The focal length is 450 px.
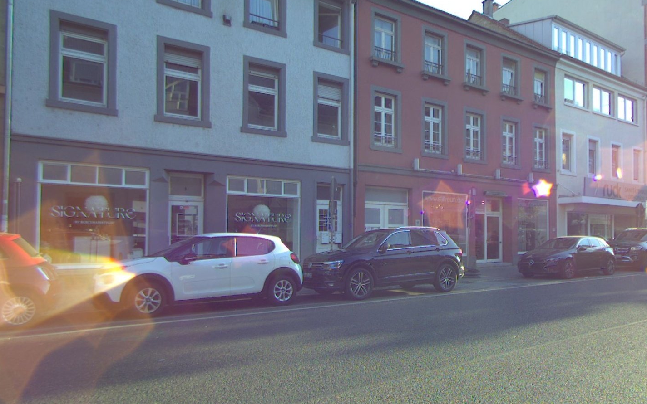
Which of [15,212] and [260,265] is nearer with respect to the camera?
[260,265]

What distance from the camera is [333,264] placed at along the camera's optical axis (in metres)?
9.83

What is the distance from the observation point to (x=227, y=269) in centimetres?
885

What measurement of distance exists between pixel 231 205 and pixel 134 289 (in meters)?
11.0

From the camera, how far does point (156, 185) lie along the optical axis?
12570 mm

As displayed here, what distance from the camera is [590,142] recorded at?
76.7 ft

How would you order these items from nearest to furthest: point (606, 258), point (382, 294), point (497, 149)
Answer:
1. point (382, 294)
2. point (606, 258)
3. point (497, 149)

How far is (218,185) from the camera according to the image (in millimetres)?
13344

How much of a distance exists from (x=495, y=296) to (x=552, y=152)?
1455 centimetres

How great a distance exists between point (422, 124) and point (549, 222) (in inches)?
355

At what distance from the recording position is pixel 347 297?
994cm

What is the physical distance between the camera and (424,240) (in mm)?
11200

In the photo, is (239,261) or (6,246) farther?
(239,261)

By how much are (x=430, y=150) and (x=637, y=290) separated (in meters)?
8.97

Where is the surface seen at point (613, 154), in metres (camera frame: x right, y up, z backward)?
(16.98, 2.68, -24.67)

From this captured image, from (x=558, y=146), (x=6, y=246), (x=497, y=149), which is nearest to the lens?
(x=6, y=246)

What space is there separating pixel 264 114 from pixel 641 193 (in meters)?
21.3

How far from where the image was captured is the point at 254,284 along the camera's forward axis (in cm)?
909

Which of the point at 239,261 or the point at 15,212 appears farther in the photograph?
the point at 15,212

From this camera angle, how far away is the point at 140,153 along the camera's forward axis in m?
12.3

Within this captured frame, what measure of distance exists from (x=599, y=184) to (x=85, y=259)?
72.1ft

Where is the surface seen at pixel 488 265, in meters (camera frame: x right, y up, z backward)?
(6.77, -2.52, -17.68)

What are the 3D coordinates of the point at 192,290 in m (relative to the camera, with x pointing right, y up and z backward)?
(-2.40, -1.59, -8.55)
